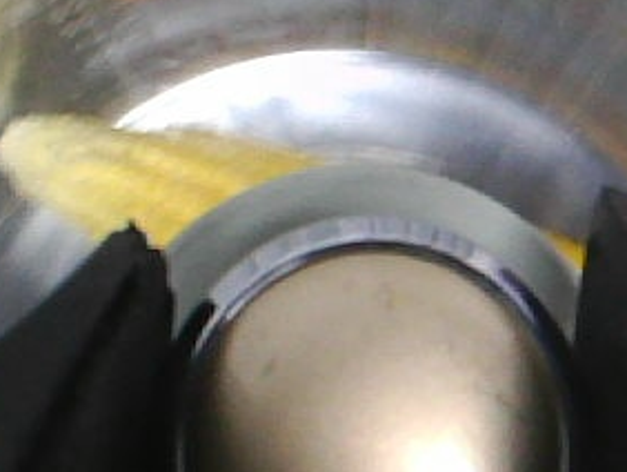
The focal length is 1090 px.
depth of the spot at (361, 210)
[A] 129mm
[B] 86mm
[A] 129mm
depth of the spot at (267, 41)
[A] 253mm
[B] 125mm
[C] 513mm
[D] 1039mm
[A] 253mm
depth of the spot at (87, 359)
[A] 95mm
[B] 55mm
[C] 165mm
[A] 95mm
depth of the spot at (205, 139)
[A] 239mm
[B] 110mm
[A] 239mm
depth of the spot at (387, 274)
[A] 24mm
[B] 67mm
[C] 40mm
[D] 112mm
[D] 112mm
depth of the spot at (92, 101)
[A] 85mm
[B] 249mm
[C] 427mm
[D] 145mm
[B] 249mm
